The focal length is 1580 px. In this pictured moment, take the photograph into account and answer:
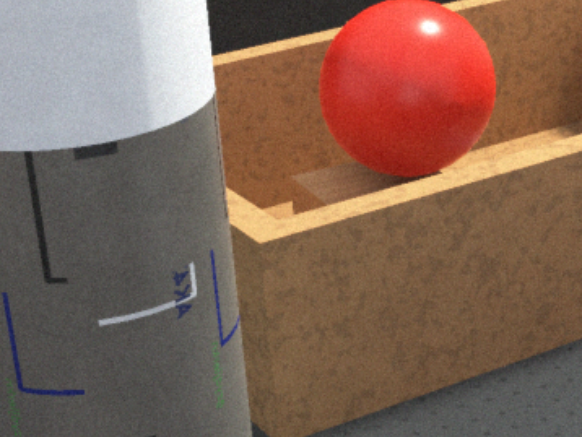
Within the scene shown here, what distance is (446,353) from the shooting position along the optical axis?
559 mm

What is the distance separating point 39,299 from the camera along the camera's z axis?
394 mm

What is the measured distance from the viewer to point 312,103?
28.41 inches

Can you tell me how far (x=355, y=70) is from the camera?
0.617 meters

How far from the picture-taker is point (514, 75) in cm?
77.3

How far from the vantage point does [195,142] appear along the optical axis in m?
0.398

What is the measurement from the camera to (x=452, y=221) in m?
0.542

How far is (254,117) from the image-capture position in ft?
2.327
